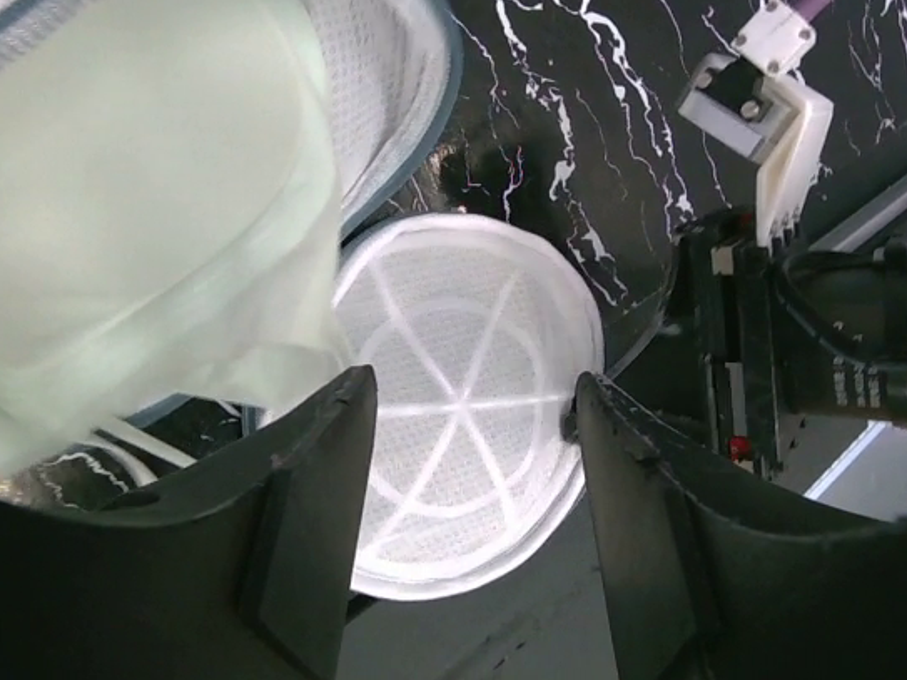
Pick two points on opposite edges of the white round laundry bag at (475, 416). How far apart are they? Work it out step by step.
Physical size ≈ 15.7 cm
Opposite edges: (463, 214), (485, 583)
Size in pixels = √((485 - 463)² + (583 - 214)²) = 370 px
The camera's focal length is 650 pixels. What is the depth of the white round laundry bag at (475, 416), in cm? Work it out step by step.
Distance = focal length · physical size / size in pixels = 650 · 15.7 / 370 = 27.6 cm
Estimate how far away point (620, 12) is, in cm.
33.2
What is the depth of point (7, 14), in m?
0.169
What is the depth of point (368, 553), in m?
0.254
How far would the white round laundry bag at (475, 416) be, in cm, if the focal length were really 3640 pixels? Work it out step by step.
Distance = focal length · physical size / size in pixels = 3640 · 15.7 / 370 = 154.5 cm
